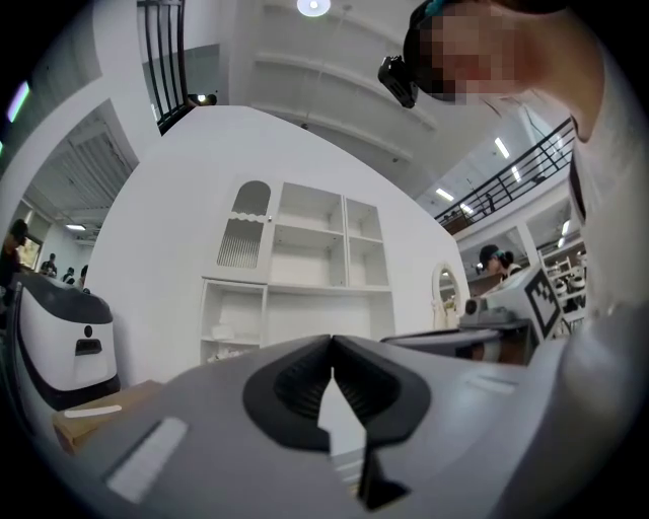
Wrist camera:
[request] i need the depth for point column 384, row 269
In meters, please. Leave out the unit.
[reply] 0.94
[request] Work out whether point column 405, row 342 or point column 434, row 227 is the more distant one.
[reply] point column 434, row 227
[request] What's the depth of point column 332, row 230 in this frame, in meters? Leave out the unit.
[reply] 1.09
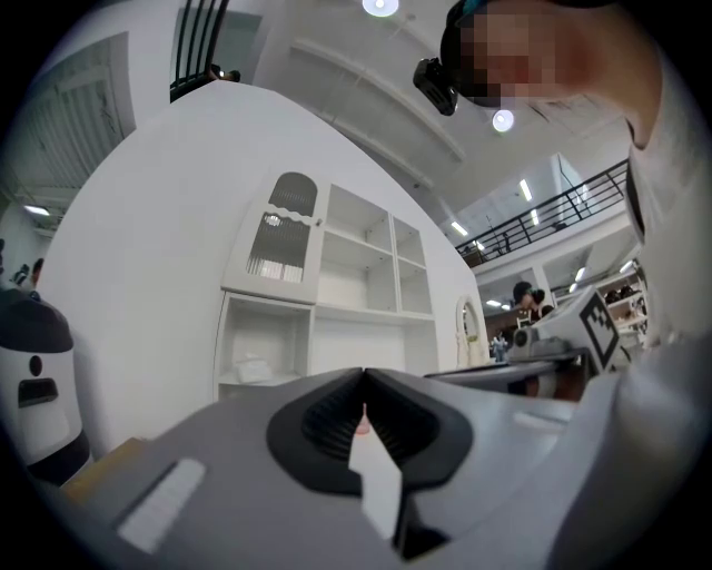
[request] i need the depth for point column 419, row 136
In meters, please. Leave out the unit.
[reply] 3.76
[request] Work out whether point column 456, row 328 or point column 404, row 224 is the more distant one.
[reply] point column 456, row 328
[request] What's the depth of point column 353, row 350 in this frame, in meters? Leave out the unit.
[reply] 0.85
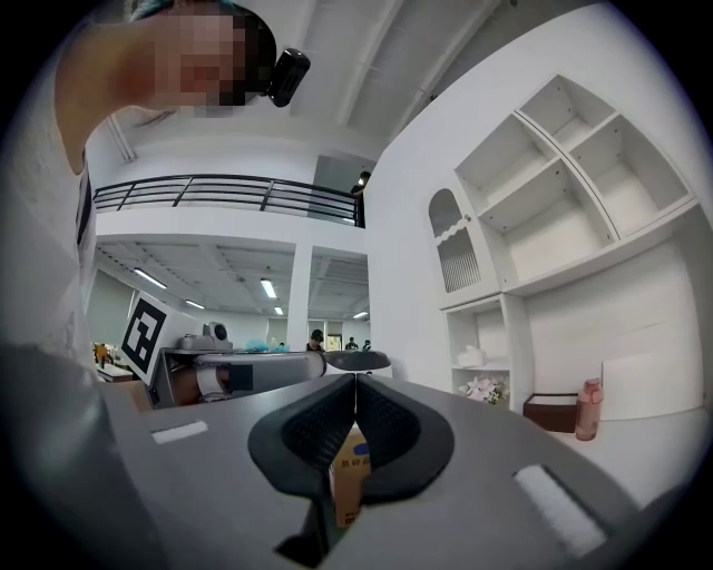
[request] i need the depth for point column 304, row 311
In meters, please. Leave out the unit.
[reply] 1.81
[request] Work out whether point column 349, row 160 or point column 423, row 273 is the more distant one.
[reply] point column 349, row 160
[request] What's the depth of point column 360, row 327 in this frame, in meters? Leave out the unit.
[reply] 5.85
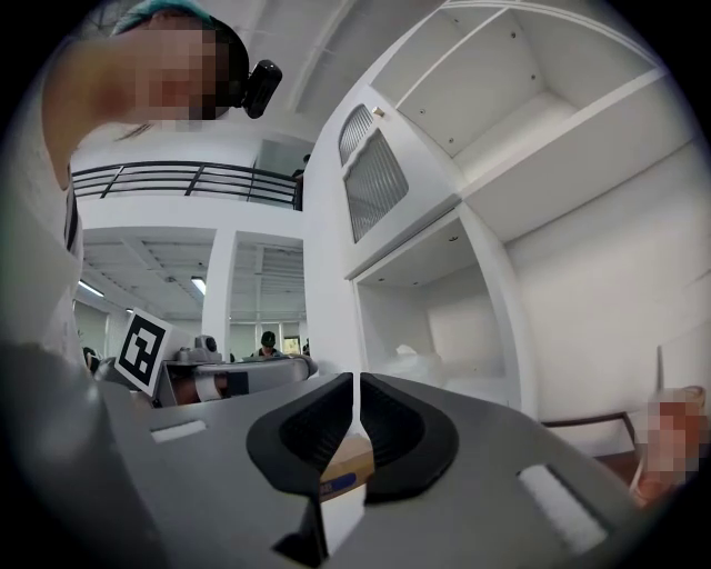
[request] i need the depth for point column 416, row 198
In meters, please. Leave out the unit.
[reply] 0.23
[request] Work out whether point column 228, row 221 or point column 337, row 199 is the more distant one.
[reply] point column 228, row 221
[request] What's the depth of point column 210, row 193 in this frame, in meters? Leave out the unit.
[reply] 1.76
